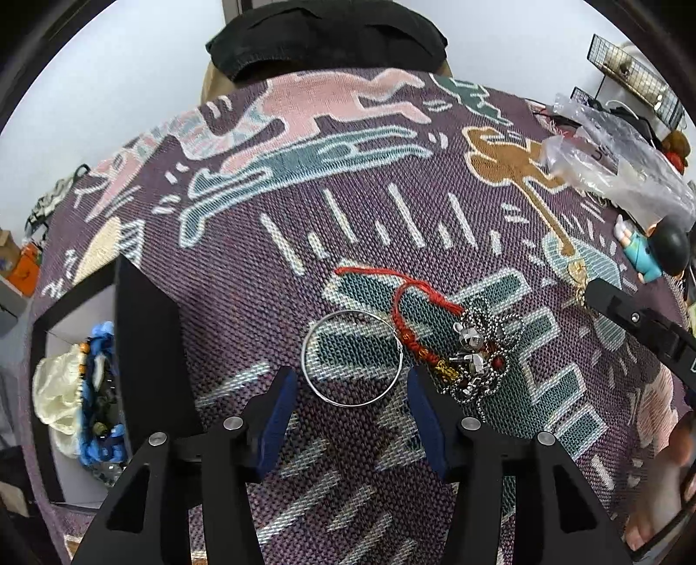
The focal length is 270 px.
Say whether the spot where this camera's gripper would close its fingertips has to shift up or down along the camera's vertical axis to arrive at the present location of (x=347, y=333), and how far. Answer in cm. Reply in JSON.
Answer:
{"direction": "up", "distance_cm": 1.9}

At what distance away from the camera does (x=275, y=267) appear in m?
0.156

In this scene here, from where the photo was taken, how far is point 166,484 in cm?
4.7

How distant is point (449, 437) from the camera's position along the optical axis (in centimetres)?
7.2

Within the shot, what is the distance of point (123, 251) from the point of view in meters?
0.165

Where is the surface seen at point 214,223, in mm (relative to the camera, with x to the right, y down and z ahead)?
(-100, -58, 173)

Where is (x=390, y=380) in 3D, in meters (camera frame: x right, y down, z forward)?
(0.020, 0.039, 0.128)

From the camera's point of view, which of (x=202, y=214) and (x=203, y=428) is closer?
(x=203, y=428)

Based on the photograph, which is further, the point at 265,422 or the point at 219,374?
the point at 219,374

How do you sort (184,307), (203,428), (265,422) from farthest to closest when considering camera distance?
(184,307)
(203,428)
(265,422)

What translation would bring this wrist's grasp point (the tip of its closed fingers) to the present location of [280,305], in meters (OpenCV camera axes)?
(-0.038, -0.033, 0.015)

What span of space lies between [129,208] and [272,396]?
253 mm

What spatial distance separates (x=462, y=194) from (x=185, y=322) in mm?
216

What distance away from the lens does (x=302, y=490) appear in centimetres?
10.4

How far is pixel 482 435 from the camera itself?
0.069 meters

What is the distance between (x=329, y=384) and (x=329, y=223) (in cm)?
10.2

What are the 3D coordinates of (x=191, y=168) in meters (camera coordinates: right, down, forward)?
(-0.158, -0.133, 0.208)

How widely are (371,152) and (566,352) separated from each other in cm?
21.7

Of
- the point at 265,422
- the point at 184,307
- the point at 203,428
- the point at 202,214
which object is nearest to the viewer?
the point at 265,422

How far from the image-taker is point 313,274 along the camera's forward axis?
0.505 feet

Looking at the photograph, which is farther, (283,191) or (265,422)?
(283,191)

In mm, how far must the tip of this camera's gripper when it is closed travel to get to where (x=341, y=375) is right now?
4

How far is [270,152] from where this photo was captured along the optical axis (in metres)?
0.210

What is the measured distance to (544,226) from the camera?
0.583 ft

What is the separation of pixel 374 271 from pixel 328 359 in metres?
0.057

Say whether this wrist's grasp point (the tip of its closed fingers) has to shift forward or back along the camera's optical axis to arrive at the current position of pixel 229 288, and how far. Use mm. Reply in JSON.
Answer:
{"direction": "forward", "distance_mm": 19}

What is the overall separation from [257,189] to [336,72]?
20.4cm
